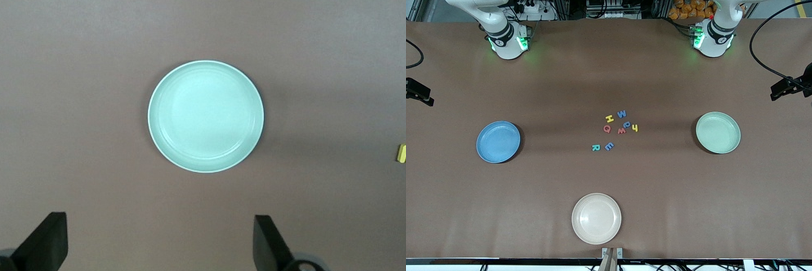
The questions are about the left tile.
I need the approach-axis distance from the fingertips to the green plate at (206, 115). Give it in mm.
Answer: 404 millimeters more.
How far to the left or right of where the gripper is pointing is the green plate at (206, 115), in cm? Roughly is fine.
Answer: Just about 5 centimeters right.
